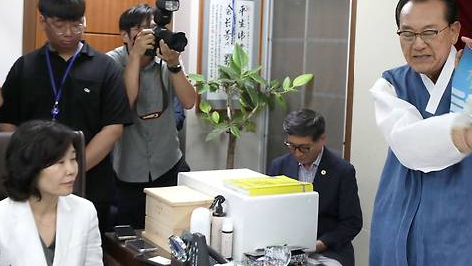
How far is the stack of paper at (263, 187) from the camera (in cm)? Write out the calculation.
Edge pixels: (228, 187), (309, 183)
Real size ≈ 26.1 cm
Size in pixels = √((309 − 228)² + (187 − 183)²) = 81 px
Focal length ≈ 630 px
Distance = focal length × real size ÷ size in pixels = 630 × 26.1 ÷ 81 = 203.0 cm
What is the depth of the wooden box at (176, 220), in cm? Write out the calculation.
Edge pixels: (145, 200), (212, 200)
Real size ≈ 22.3 cm
Size in pixels = 212 − 145 = 67 px
Distance = focal length × real size ÷ size in pixels = 630 × 22.3 ÷ 67 = 209.7 cm
